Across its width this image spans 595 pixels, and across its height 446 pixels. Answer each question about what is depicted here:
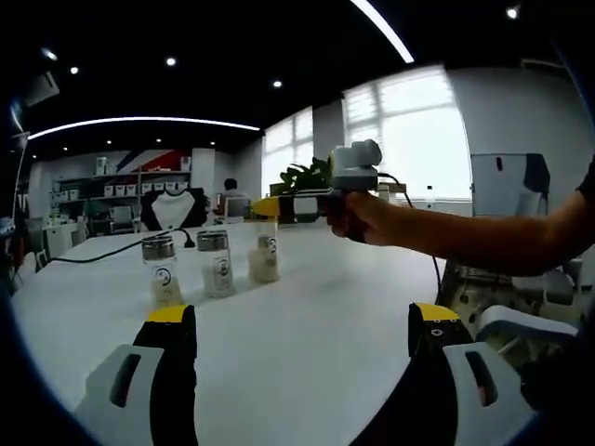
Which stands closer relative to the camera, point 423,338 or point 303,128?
point 423,338

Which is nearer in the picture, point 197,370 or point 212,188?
point 197,370

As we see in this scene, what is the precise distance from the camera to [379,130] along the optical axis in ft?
7.471

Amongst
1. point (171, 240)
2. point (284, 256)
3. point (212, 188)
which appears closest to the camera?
point (171, 240)

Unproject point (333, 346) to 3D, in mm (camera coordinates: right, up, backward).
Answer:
(26, -108, -145)

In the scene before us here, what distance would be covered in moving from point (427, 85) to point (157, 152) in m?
5.752

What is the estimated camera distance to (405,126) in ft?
6.574

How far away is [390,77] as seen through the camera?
197.5 cm

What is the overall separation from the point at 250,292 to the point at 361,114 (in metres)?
2.883

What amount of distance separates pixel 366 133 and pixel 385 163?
20.55 inches

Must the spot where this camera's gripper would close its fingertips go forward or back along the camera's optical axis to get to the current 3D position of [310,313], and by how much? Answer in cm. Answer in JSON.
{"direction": "forward", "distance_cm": 8.0}

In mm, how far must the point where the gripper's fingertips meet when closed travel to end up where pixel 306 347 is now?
62

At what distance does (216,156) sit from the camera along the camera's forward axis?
491.7 cm

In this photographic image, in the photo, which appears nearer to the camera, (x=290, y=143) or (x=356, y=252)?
(x=356, y=252)

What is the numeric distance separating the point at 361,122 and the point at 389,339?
9.441ft

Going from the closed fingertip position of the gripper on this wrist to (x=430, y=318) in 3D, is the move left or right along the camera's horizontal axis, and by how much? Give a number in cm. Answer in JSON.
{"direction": "right", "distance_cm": 6.5}

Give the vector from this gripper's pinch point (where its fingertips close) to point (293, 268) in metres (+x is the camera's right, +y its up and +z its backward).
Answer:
(-0.017, -0.037, -0.236)

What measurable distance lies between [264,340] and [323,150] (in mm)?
3091

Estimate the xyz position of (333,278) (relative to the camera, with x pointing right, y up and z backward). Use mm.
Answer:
(48, -92, -311)

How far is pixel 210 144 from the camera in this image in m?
4.779

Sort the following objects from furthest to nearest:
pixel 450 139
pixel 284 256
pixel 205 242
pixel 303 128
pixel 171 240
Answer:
pixel 303 128 > pixel 450 139 > pixel 284 256 > pixel 205 242 > pixel 171 240

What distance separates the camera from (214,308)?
20.3 cm

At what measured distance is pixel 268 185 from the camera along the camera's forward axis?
13.872 ft

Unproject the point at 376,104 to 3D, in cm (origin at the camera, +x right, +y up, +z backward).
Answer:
(101.4, 163.3, -222.3)

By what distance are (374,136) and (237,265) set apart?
257.5cm

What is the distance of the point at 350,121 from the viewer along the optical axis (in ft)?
8.474

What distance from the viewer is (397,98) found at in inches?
78.15
